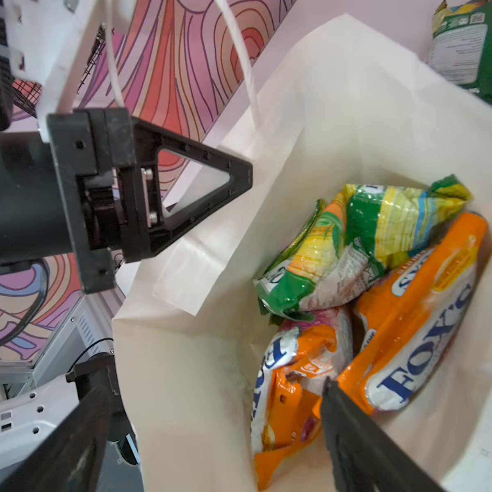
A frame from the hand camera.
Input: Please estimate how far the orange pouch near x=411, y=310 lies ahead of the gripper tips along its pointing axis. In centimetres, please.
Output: 7.6
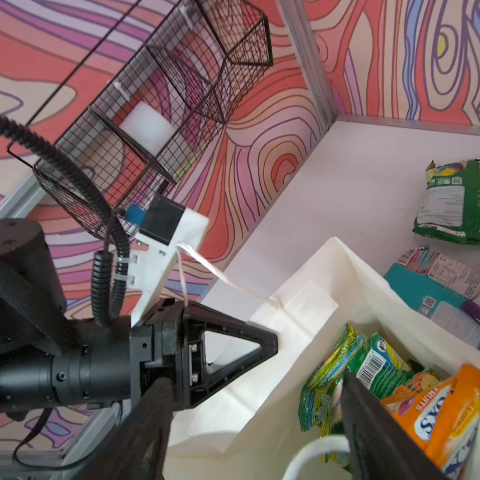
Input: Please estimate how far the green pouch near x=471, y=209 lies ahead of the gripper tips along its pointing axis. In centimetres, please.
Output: 31.2
